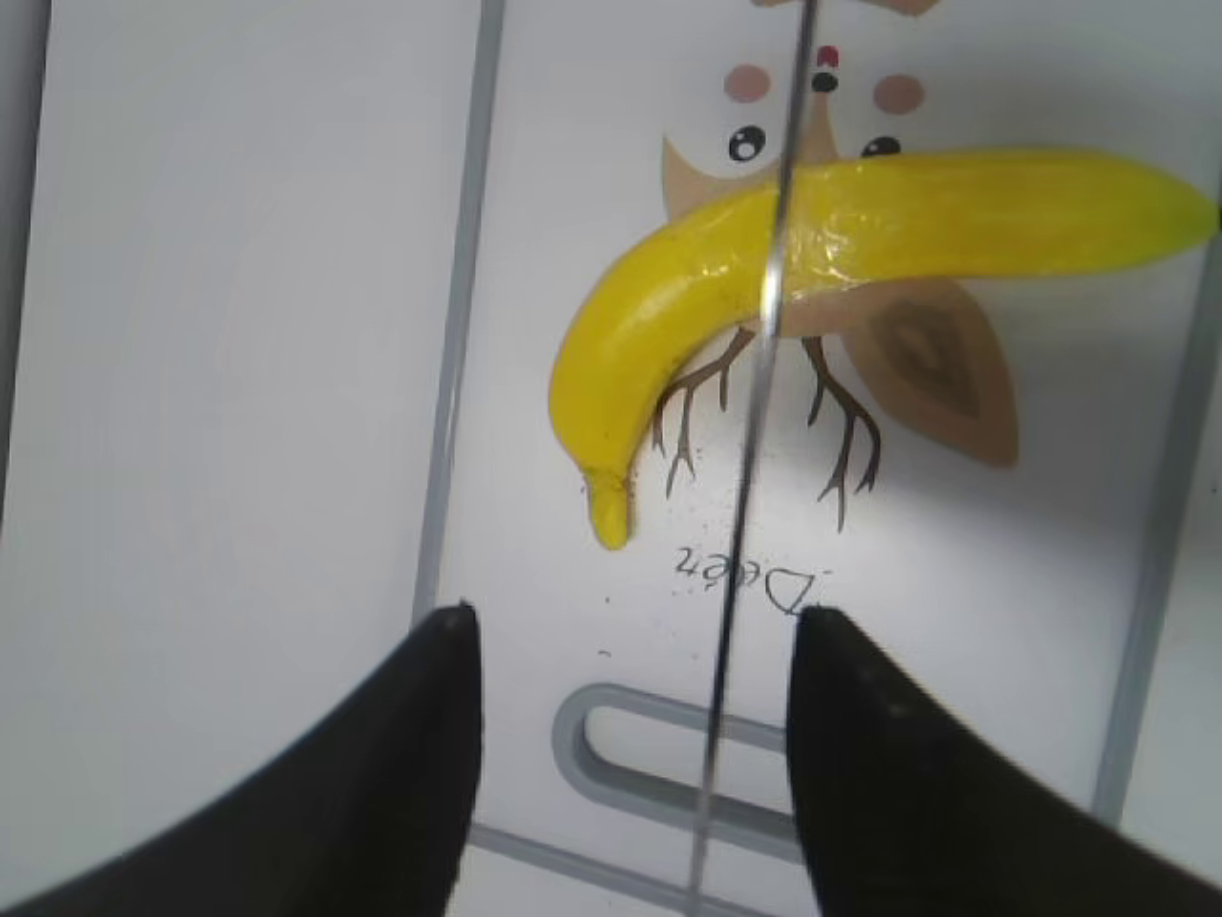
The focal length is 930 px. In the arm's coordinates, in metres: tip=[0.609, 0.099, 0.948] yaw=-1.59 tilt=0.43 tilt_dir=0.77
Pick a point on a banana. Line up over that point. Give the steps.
Banana: pixel (986, 211)
Going straight down, the gripper lands at: (798, 507)
Offset right in the picture ~ 0.047 m
Offset up in the picture ~ 0.080 m
Picture right, in the arm's axes = (cos(yaw), sin(yaw)) = (cos(-1.59), sin(-1.59)) = (-0.019, -1.000)
Picture up, in the arm's axes = (-sin(yaw), cos(yaw)) = (1.000, -0.019)
Move = offset right * picture right + offset up * picture up = 0.047 * (-0.019, -1.000) + 0.080 * (1.000, -0.019) = (0.079, -0.049) m
New position = tip + move = (0.609, 0.099) + (0.079, -0.049) = (0.688, 0.050) m
Length of the move = sqrt(0.079**2 + (-0.049)**2) = 0.093 m
Lined up to begin with (within 0.02 m)? 0.093 >= 0.02, so no
